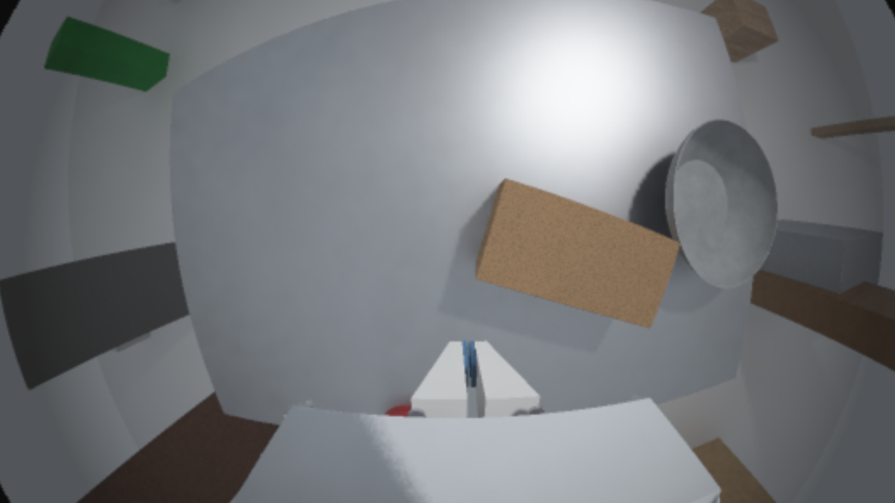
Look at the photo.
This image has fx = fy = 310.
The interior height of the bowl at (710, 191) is 79mm.
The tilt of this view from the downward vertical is 9 deg.
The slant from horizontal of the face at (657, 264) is 0 deg.
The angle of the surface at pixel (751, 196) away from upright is 34 deg.
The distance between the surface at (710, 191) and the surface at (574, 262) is 302mm.
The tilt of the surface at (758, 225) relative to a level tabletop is 62 deg.
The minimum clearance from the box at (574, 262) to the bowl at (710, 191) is 8mm.
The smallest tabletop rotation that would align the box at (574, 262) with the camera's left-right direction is 16 deg.
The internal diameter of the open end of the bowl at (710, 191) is 226mm.
